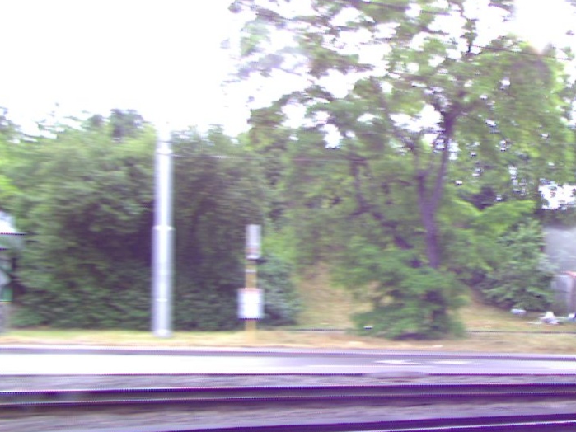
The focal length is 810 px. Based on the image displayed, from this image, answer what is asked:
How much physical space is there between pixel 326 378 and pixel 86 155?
1037 inches

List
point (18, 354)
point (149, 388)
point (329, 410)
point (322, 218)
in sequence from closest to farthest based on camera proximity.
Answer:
point (329, 410)
point (149, 388)
point (18, 354)
point (322, 218)

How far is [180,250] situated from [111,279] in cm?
355

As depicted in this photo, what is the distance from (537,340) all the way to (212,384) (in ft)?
53.0

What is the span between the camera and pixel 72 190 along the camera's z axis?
3520 centimetres

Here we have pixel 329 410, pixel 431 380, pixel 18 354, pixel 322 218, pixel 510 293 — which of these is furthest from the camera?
pixel 510 293

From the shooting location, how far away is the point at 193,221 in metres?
40.0

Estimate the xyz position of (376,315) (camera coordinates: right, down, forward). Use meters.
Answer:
(3.24, 3.49, 29.63)

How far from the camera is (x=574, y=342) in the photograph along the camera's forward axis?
84.1ft

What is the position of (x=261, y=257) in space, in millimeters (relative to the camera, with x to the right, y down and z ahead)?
(-1233, 2037, 41667)

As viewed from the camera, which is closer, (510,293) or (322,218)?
(322,218)

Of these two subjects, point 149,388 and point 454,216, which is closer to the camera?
point 149,388

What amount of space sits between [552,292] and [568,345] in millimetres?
20340

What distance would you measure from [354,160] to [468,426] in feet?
81.9

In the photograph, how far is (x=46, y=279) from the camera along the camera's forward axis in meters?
35.0

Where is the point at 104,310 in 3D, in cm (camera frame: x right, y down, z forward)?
(-755, 386, 3545)

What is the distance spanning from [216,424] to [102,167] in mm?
27460

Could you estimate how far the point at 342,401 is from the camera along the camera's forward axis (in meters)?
11.1

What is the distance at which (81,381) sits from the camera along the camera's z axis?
1279 centimetres

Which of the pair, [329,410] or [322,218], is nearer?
[329,410]

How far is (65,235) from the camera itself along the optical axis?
116 feet

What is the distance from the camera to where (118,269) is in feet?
121

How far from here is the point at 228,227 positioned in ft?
115
